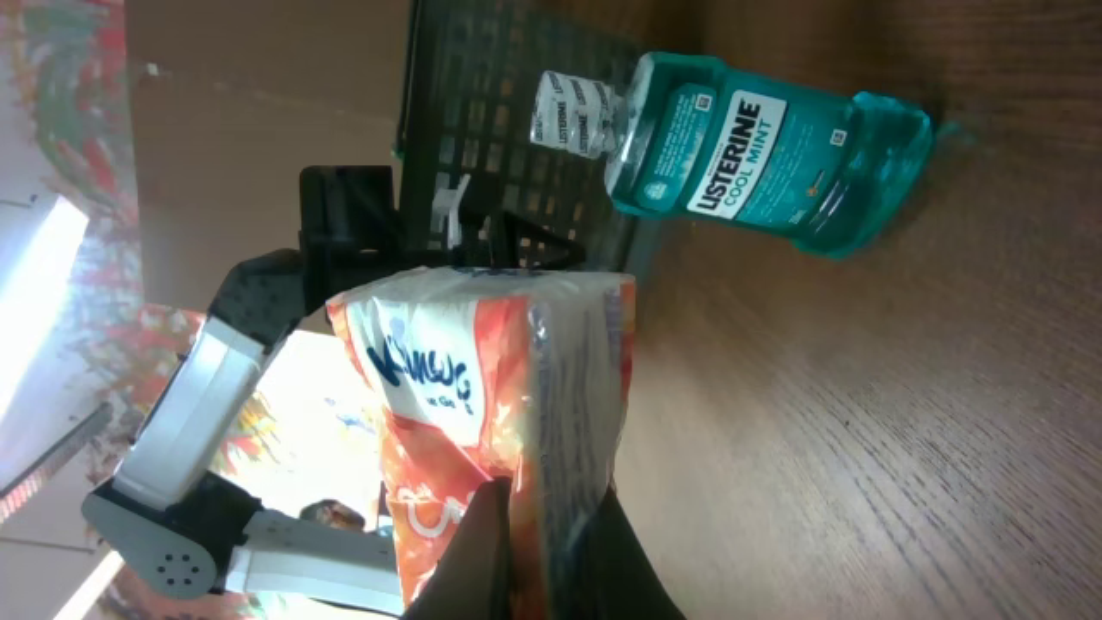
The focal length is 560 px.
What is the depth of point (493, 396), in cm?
8.1
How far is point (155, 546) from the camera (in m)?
0.466
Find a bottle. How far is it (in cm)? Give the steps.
Position in the image: (760, 154)
Edge pixels: (536, 106), (910, 186)
Apparent size = sqrt((910 - 536)^2 + (186 - 106)^2) = 382 px
True size ≈ 17.4 cm
Distance = focal length * true size / apparent size = 560 * 17.4 / 382 = 25.5 cm
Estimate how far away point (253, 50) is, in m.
0.898
